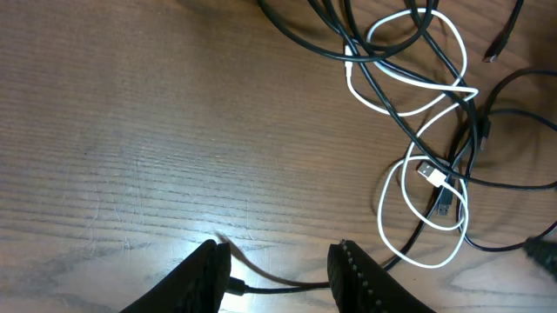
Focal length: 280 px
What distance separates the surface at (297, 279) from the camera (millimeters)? That's 273 millimeters.
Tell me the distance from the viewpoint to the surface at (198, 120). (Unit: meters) I'd estimate 0.220 meters.
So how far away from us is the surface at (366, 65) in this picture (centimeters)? Looks like 24.7 centimeters.
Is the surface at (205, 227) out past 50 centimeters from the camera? No
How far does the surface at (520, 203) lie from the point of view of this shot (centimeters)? Somewhere near 33.0 centimeters.
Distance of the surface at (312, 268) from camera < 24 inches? Yes
